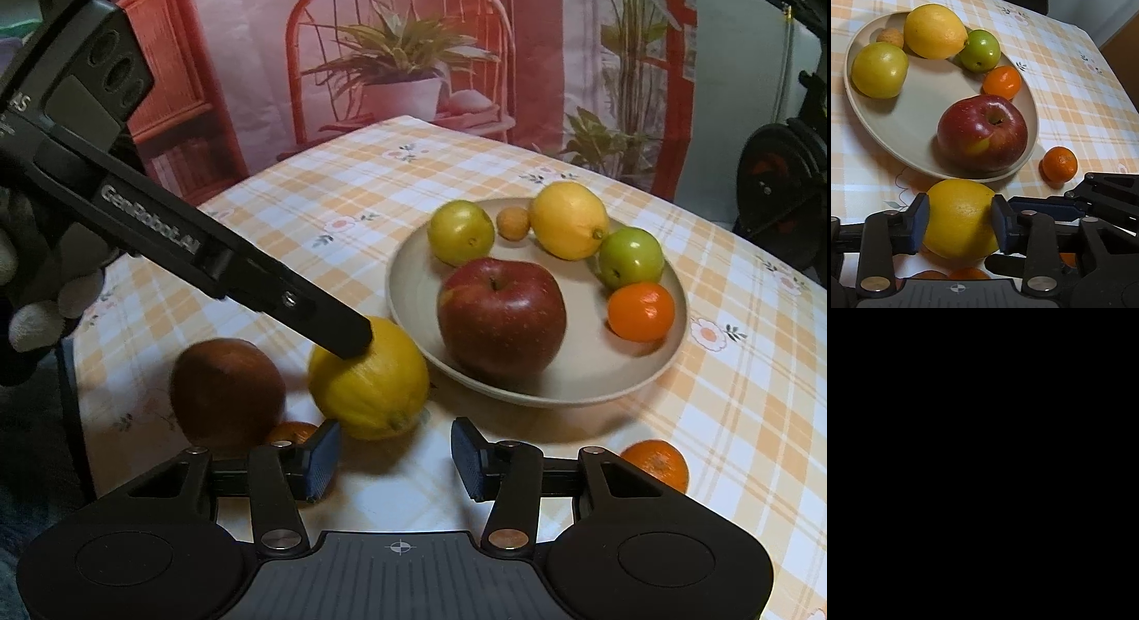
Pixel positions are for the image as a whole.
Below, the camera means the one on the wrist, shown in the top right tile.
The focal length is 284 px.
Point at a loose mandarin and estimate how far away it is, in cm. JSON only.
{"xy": [1059, 164], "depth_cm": 26.9}
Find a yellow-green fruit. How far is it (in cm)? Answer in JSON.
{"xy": [879, 70], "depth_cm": 20.3}
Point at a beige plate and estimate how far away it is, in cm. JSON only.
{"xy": [907, 123], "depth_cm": 23.6}
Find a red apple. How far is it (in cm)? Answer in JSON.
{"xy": [984, 134], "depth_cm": 19.3}
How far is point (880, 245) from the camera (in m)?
0.080
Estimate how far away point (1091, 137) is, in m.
0.368
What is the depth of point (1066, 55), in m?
0.468
